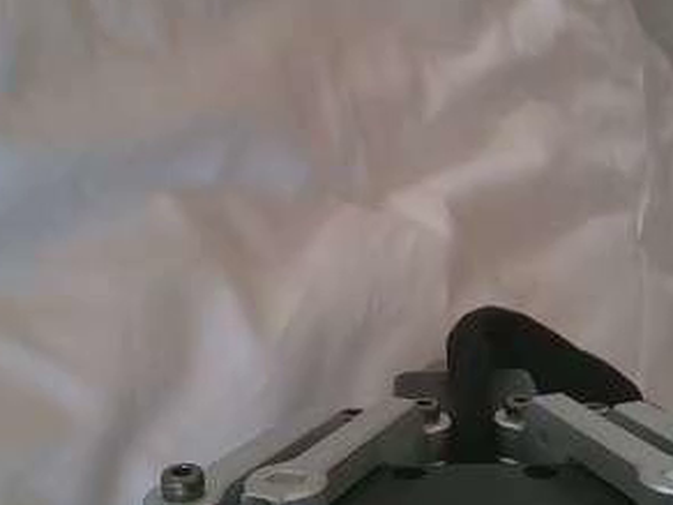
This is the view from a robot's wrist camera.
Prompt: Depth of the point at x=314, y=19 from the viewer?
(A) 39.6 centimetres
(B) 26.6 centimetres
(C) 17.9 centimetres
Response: (A)

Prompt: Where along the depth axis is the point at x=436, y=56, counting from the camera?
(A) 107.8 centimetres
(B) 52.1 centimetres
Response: (B)

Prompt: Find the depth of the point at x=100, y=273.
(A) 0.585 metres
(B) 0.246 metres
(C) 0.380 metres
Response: (B)

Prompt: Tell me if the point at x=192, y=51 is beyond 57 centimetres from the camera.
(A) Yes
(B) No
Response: (B)

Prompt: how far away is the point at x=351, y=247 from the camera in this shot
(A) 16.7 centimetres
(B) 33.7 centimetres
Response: (B)

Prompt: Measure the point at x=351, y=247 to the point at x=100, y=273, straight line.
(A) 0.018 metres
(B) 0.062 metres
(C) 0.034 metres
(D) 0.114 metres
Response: (D)

